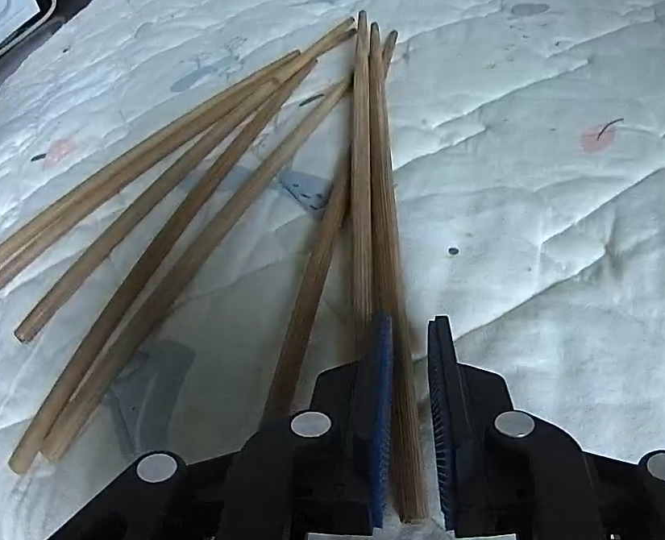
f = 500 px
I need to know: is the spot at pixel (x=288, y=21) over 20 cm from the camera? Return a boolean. True
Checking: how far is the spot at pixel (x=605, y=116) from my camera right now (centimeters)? It's about 17.6 cm away.
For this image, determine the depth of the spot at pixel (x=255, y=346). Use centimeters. It's about 15.4 cm away.
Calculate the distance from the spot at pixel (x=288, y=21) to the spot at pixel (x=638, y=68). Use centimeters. About 21.9 cm, straight-line.
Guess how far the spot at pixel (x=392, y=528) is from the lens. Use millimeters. Its depth is about 110 mm.
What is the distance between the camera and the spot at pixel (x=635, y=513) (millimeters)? I'd say 60 mm.
